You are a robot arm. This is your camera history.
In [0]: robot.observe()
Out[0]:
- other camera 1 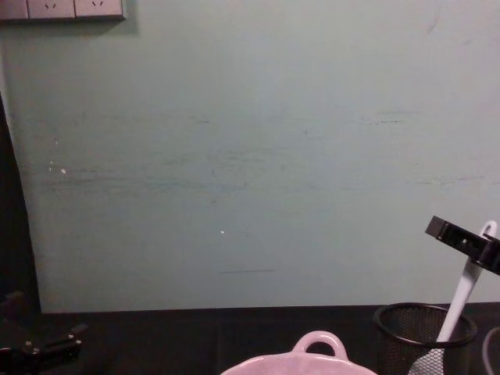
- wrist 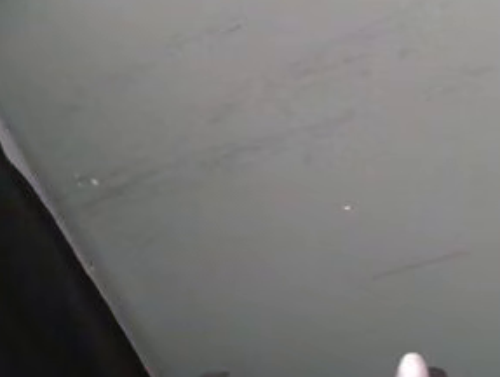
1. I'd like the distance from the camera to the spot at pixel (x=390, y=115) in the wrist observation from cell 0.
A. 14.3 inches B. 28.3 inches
B.
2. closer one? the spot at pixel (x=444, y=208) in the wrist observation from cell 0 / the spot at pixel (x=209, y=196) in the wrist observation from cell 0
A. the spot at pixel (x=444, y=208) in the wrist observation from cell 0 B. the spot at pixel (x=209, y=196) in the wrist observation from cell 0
A.
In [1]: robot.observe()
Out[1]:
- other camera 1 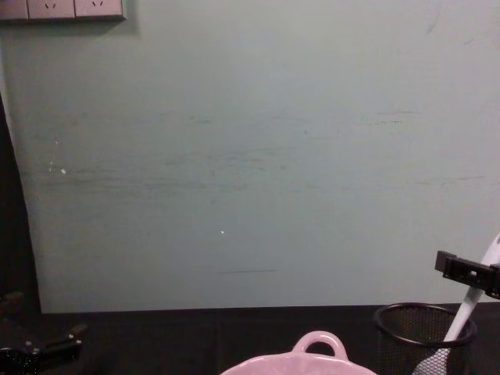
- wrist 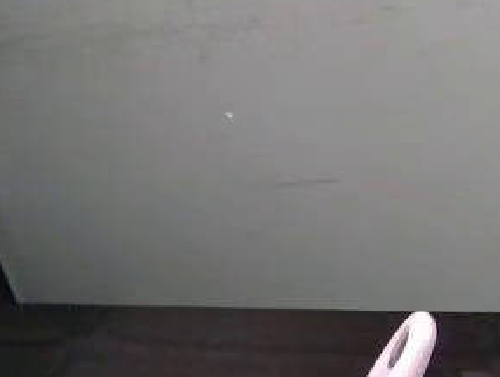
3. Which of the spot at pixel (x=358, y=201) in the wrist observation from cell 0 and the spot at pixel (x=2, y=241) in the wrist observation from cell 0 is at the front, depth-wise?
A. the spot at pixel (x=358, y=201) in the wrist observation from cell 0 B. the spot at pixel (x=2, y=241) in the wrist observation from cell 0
A.
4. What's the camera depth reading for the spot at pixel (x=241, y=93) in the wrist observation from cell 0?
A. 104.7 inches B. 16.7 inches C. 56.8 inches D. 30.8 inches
D.
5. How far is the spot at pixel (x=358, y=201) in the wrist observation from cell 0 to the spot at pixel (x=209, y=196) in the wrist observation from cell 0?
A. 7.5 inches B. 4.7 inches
A.
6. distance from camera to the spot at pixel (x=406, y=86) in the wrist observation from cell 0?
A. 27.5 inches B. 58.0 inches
A.
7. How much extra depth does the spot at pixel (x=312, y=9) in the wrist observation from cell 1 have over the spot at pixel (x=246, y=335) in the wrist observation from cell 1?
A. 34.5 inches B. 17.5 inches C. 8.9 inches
C.
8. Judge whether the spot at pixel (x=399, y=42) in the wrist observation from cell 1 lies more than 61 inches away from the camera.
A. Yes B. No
B.
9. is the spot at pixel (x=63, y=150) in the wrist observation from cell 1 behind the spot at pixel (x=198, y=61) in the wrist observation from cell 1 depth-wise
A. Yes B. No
A.
